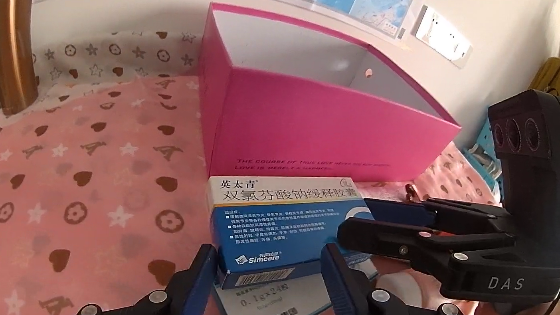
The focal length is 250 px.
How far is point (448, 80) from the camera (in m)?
0.506
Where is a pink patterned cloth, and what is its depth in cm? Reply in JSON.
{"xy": [81, 203], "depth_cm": 15.1}
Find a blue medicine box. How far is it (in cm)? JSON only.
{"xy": [272, 226], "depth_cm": 13.0}
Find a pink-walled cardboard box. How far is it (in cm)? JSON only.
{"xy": [296, 96], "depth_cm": 15.5}
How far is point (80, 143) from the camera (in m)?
0.187
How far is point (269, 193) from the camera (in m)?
0.145
